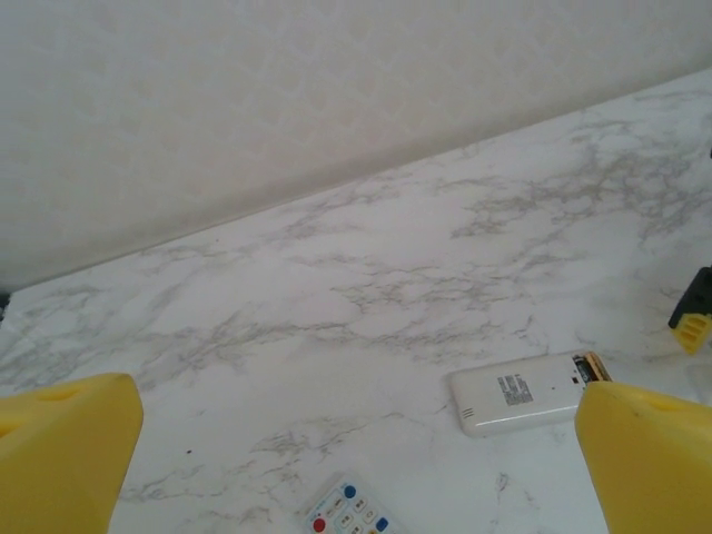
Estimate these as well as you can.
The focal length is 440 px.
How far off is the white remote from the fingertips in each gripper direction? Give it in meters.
0.010 m to the left, then 0.232 m down, then 0.115 m forward

